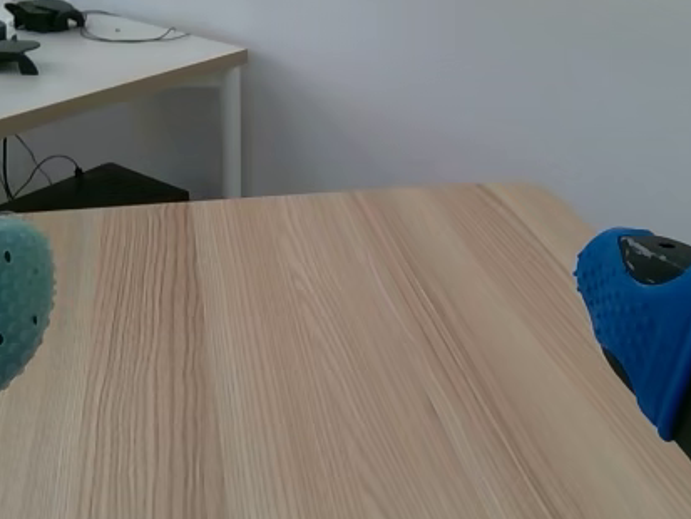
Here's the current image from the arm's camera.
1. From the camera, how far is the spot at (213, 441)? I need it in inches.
Depth: 16.2 in.
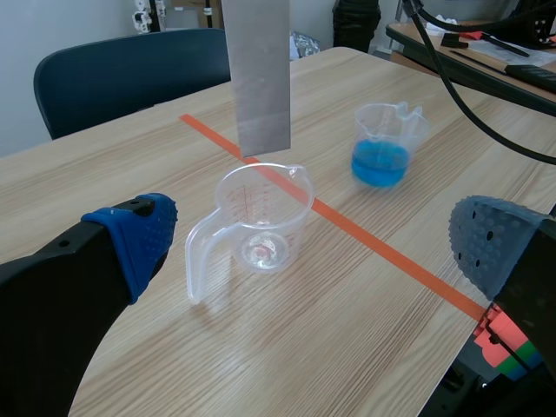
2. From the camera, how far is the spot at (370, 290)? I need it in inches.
Depth: 14.0 in.
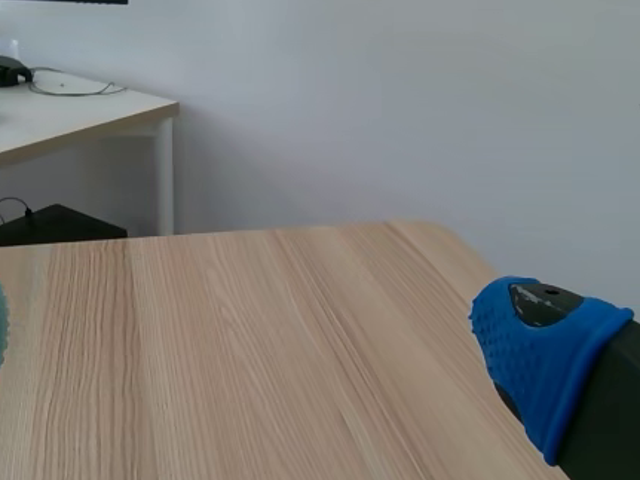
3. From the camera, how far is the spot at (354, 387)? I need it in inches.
Depth: 18.5 in.
